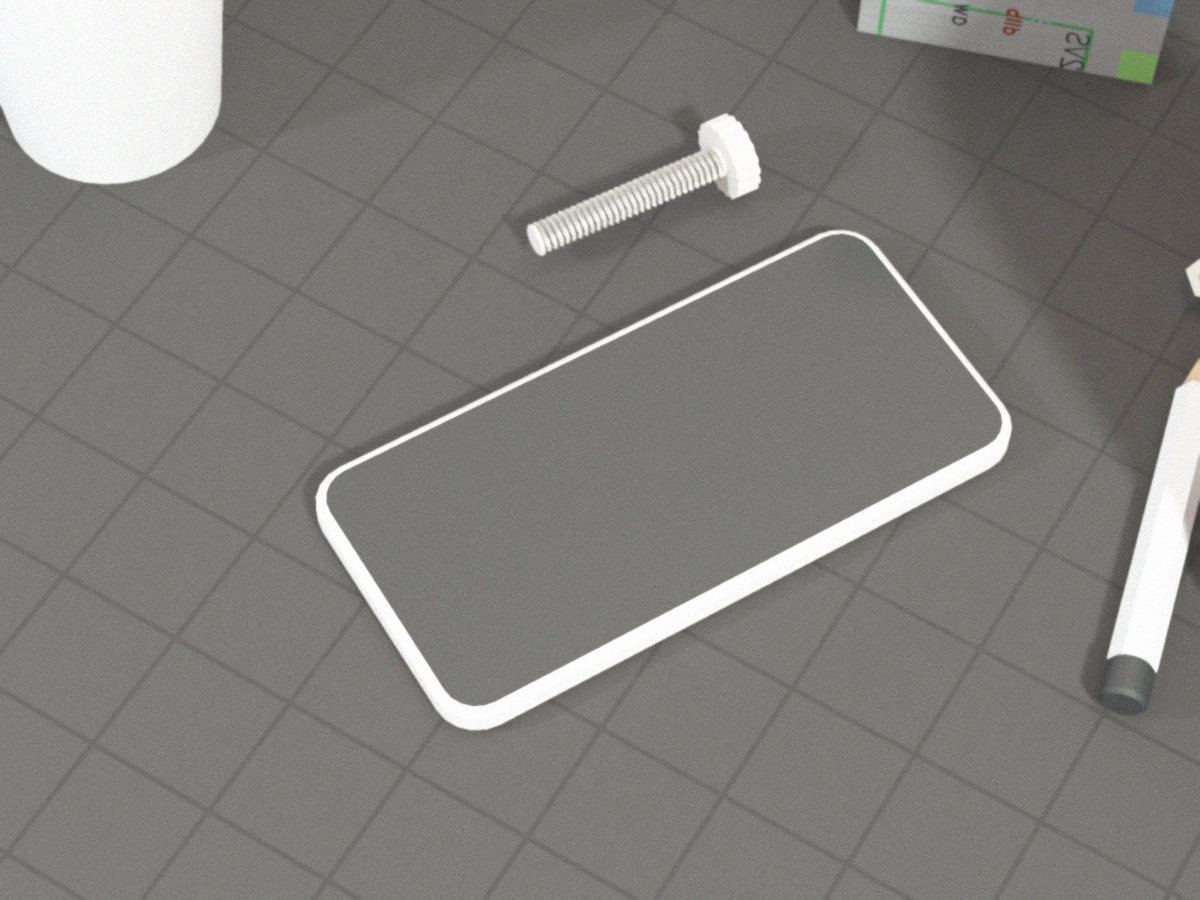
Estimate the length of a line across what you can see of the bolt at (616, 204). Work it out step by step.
Real span: about 5.7 cm
Opposite edges: (530, 241), (752, 146)
Span in pixels = sqrt((752 - 530)^2 + (241 - 146)^2) = 241 px
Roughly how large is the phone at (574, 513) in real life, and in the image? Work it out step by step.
Real span: about 14.7 cm
Opposite edges: (378, 617), (938, 324)
Span in pixels = sqrt((938 - 378)^2 + (617 - 324)^2) = 632 px
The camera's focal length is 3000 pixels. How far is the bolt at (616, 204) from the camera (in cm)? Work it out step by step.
Depth = focal length * real span / span in pixels = 3000 * 5.7 / 241 = 71.0 cm
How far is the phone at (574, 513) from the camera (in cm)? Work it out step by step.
Depth = focal length * real span / span in pixels = 3000 * 14.7 / 632 = 69.8 cm
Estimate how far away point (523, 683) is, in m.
0.64
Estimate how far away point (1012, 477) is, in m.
0.68
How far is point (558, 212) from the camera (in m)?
0.70
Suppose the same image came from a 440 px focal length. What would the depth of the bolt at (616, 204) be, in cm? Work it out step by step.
Depth = focal length * real span / span in pixels = 440 * 5.7 / 241 = 10.4 cm
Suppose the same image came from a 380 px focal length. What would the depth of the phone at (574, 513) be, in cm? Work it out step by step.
Depth = focal length * real span / span in pixels = 380 * 14.7 / 632 = 8.8 cm
